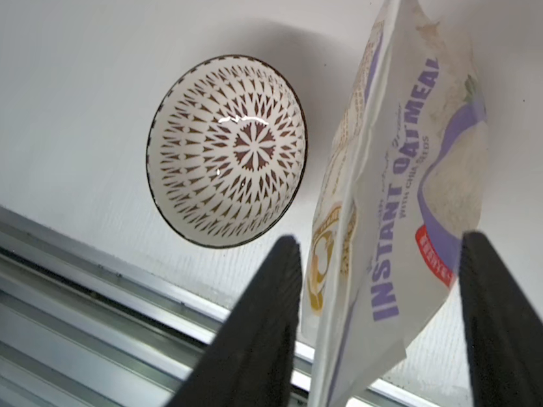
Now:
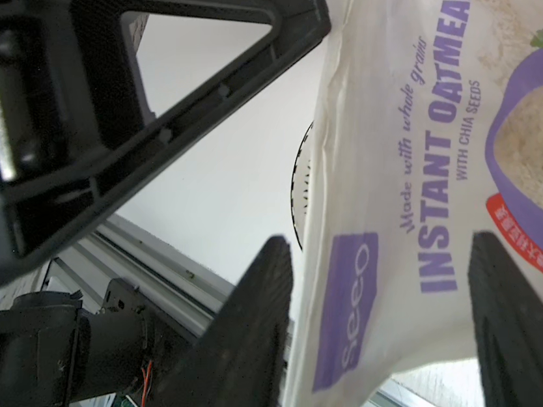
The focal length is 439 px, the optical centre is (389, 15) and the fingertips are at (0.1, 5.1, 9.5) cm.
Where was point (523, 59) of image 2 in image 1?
[455, 112]
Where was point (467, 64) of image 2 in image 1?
[422, 121]
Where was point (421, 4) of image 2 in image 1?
[409, 77]
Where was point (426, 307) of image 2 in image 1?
[379, 334]
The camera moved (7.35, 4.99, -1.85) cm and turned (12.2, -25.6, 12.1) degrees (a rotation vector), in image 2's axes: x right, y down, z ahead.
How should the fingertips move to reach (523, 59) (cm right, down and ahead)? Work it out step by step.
Match in image 1: (455, 112)
Lens distortion: small
Without the rotation = (455, 112) rotated by (-12.2, 25.6, -12.1) degrees = (742, 205)
Disparity in x = 742 − 523 = 219 px
Pixels from centre = 742 − 389 = 353 px
Depth = (focal length × move right − pixels from centre × move ahead) / disparity = (439 × 7.35 − 353 × (-1.85)) / 219 = (3226.65 − (-653.05)) / 219 = 3879.7 / 219 = 17.7 cm
Right of the camera = (x − centre x) × depth / focal length = (523 − 389) × 17.7 / 439 = 5.4 cm
Down from the camera = (y − centre y) × depth / focal length = (59 − 15) × 17.7 / 439 = 1.8 cm
From the fingertips = (right, down, depth) − fingertips = (5.4, 1.8, 17.7) − (0.1, 5.1, 9.5) = (5.3, -3.3, 8.2) cm
Between the fingers? no
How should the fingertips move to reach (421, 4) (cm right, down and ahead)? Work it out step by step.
Match in image 1: (409, 77)
Lens distortion: small
Without the rotation = (409, 77) rotated by (-12.2, 25.6, -12.1) degrees = (659, 164)
Disparity in x = 659 − 421 = 238 px
Pixels from centre = 659 − 389 = 270 px
Depth = (focal length × move right − pixels from centre × move ahead) / disparity = (439 × 7.35 − 270 × (-1.85)) / 238 = (3226.65 − (-499.5)) / 238 = 3726.15 / 238 = 15.7 cm
Right of the camera = (x − centre x) × depth / focal length = (421 − 389) × 15.7 / 439 = 1.1 cm
Down from the camera = (y − centre y) × depth / focal length = (4 − 15) × 15.7 / 439 = -0.4 cm
From the fingertips = (right, down, depth) − fingertips = (1.1, -0.4, 15.7) − (0.1, 5.1, 9.5) = (1.0, -5.5, 6.2) cm
Between the fingers? no
